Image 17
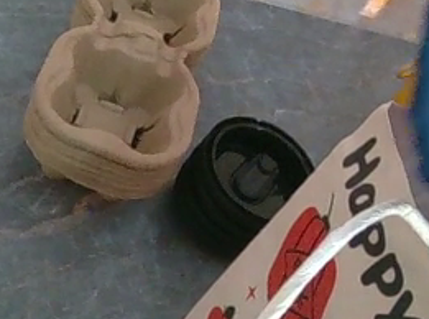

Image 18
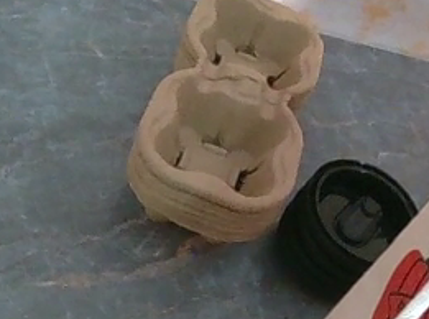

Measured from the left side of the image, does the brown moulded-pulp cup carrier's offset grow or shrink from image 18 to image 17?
shrink
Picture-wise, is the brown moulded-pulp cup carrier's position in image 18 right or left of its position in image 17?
right
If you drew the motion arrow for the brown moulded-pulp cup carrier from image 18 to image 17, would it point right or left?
left
